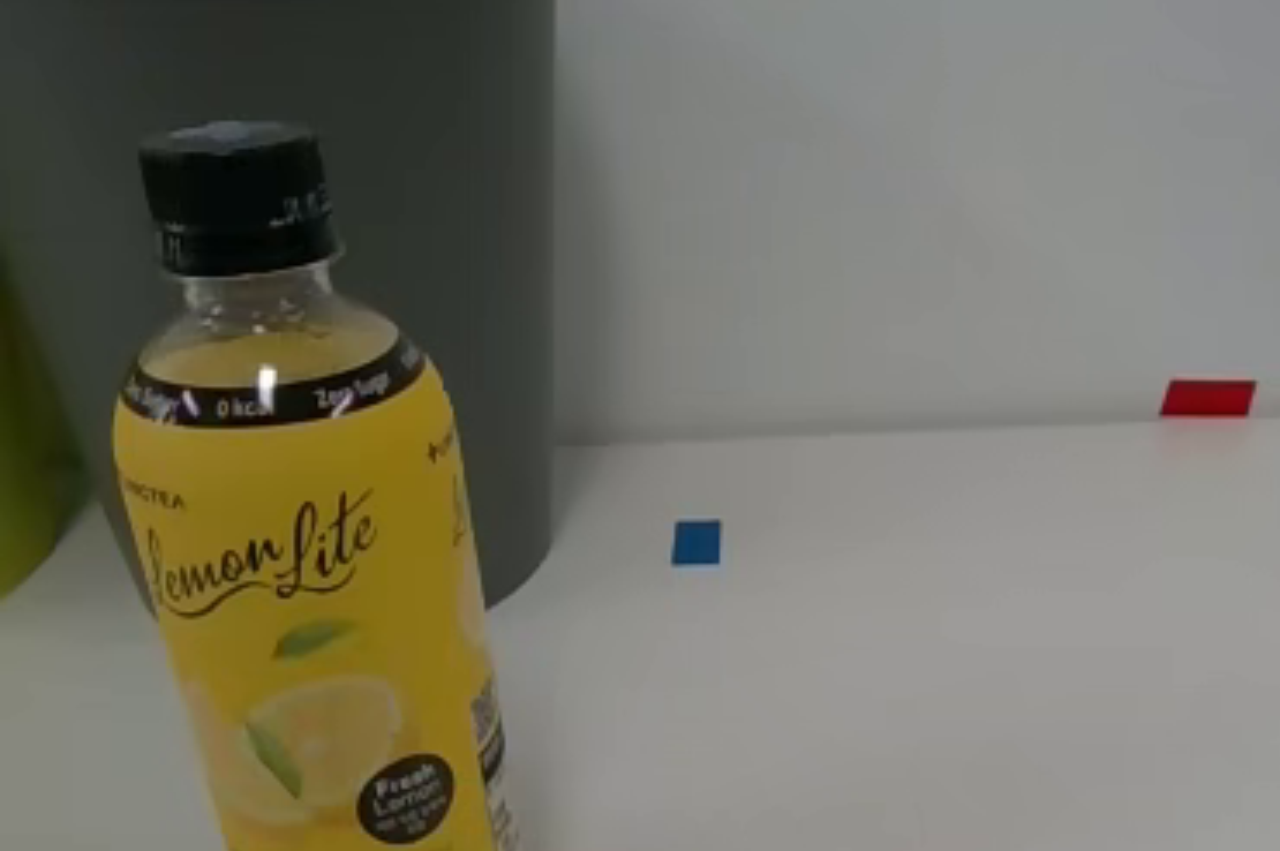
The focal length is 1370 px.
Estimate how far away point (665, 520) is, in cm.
56.1
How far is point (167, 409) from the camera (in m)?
0.236
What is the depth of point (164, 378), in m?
0.238
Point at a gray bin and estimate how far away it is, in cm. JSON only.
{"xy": [430, 70], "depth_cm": 38.5}
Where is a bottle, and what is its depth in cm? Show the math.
Pixel: (295, 510)
Edge pixels: (164, 630), (473, 553)
Apparent size = √((473 - 164)² + (630 - 553)²) = 318 px
Physical size ≈ 5.9 cm
Distance = focal length × physical size / apparent size = 1370 × 5.9 / 318 = 25.4 cm
